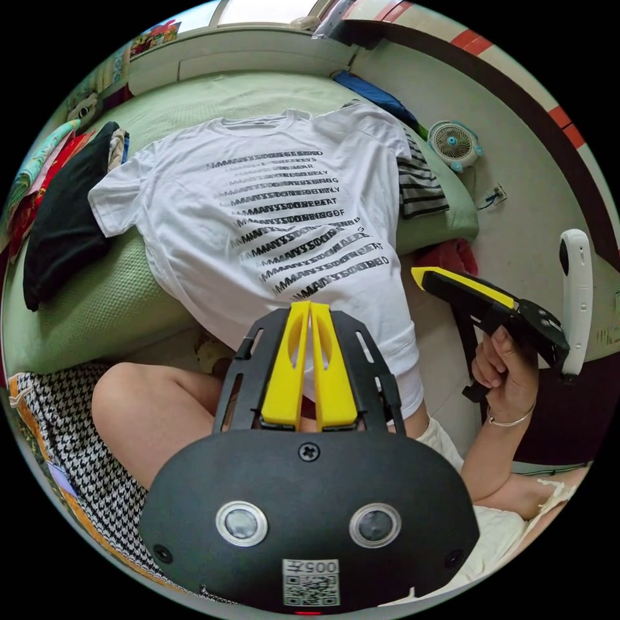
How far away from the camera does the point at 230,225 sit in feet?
0.769

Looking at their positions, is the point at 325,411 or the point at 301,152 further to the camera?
the point at 301,152

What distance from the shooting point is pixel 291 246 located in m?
0.249

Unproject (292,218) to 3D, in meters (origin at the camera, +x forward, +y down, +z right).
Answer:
(0.266, -0.154, -0.033)

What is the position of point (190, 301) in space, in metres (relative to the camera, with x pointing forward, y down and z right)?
(0.236, -0.020, -0.182)

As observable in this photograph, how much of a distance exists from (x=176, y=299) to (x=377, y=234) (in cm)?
35.4

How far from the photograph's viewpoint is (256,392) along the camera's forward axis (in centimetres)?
6.8

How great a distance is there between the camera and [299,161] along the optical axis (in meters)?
0.288

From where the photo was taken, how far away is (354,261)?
0.794ft

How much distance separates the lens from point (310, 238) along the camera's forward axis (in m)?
0.252

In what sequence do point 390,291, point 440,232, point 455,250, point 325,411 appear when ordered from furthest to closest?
point 455,250
point 440,232
point 390,291
point 325,411

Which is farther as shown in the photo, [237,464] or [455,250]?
[455,250]

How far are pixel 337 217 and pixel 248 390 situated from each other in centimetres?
30.2

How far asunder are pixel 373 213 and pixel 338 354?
0.323 m

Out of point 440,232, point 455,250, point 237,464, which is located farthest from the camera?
point 455,250

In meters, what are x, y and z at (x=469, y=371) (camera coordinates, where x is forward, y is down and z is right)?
(0.987, 0.401, 1.123)

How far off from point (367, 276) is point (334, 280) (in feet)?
0.149

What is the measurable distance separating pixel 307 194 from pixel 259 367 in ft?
0.996

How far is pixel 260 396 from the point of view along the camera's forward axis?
2.66 inches

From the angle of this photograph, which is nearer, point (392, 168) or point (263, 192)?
point (263, 192)

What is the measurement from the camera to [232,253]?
239mm

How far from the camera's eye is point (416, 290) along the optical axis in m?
0.932

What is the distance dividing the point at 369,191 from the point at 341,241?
0.159 metres
